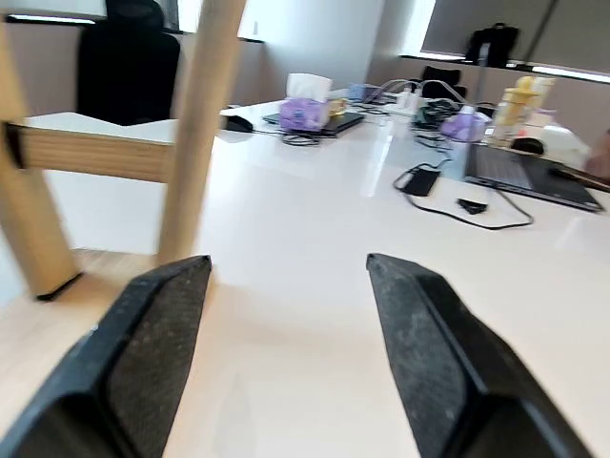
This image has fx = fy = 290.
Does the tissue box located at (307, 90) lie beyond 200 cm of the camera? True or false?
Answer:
False.
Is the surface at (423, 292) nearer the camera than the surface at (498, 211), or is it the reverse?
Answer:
The surface at (423, 292).
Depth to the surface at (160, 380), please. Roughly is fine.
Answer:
7 cm.
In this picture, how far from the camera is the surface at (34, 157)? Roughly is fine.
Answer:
18 cm.
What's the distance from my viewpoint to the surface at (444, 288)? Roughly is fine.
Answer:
7 cm.
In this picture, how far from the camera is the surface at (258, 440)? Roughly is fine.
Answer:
16 cm.
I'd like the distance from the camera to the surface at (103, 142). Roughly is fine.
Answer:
17 cm.
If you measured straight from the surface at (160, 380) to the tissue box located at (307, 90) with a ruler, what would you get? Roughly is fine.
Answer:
77 cm.
